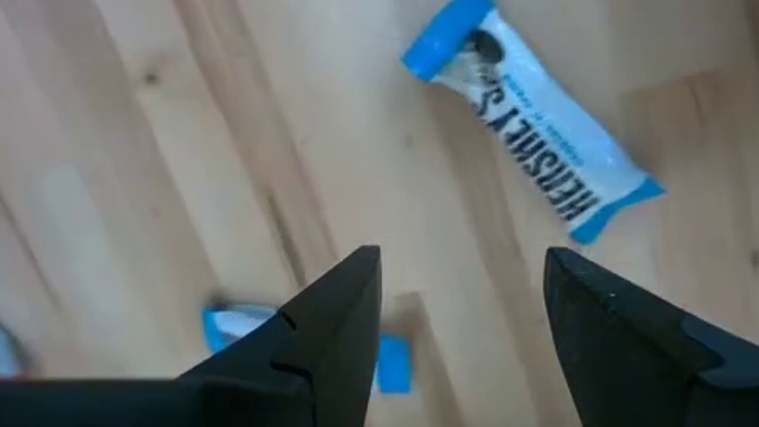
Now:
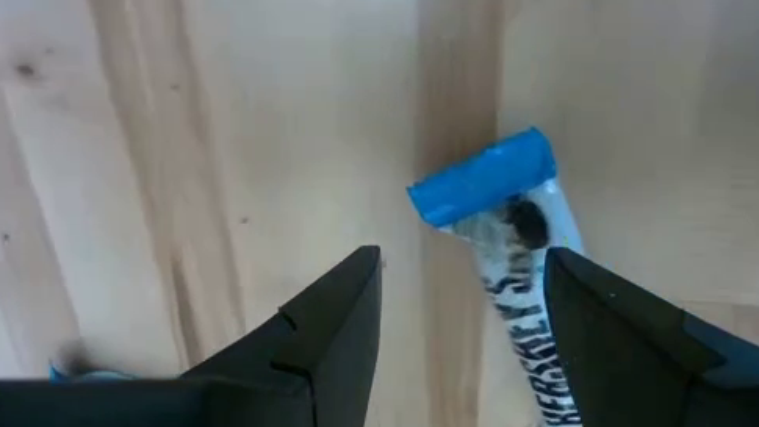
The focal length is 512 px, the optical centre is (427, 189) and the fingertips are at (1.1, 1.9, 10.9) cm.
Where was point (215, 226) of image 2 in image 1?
[289, 154]
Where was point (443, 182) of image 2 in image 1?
[422, 43]
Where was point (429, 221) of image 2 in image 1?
[422, 77]
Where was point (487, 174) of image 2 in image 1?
[449, 29]
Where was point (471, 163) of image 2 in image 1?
[437, 24]
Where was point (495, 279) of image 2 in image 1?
[479, 100]
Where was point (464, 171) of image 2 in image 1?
[433, 32]
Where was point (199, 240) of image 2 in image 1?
[282, 173]
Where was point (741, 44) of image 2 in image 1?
out of view
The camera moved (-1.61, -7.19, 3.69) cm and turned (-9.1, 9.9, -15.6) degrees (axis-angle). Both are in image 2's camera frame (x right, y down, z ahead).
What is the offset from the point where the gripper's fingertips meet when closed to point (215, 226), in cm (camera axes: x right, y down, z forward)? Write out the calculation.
Match in image 1: (289, 154)
Lens distortion: small
With the camera's turn undone = (289, 154) rotated by (9.1, -9.9, 15.6) degrees = (211, 14)
Disparity in y = 14 - 226 = -212 px
Pixels from centre = 14 - 189 = -175 px
Depth = (focal length * move down - pixels from centre * move ahead) / disparity = (512 * (-7.19) - (-175) * 3.69) / (-212) = (-3681.28 - (-645.75)) / (-212) = -3035.53 / (-212) = 14.3 cm
Right of the camera = (x - centre x) * depth / focal length = (215 - 427) * 14.3 / 512 = -5.9 cm
Down from the camera = (y - centre y) * depth / focal length = (226 - 189) * 14.3 / 512 = 1.0 cm
From the fingertips = (right, down, depth) - fingertips = (-5.9, 1.0, 14.3) - (1.1, 1.9, 10.9) = (-7.0, -0.9, 3.4) cm
Between the fingers? no
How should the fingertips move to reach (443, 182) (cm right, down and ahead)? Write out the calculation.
Match in image 1: (422, 43)
Lens distortion: small
With the camera's turn undone = (422, 43) rotated by (9.1, -9.9, 15.6) degrees = (385, -59)
Disparity in y = -59 - 182 = -241 px
Pixels from centre = -59 - 189 = -248 px
Depth = (focal length * move down - pixels from centre * move ahead) / disparity = (512 * (-7.19) - (-248) * 3.69) / (-241) = (-3681.28 - (-915.12)) / (-241) = -2766.16 / (-241) = 11.5 cm
Right of the camera = (x - centre x) * depth / focal length = (443 - 427) * 11.5 / 512 = 0.4 cm
Down from the camera = (y - centre y) * depth / focal length = (182 - 189) * 11.5 / 512 = -0.2 cm
From the fingertips = (right, down, depth) - fingertips = (0.4, -0.2, 11.5) - (1.1, 1.9, 10.9) = (-0.7, -2.1, 0.6) cm
Between the fingers? maybe
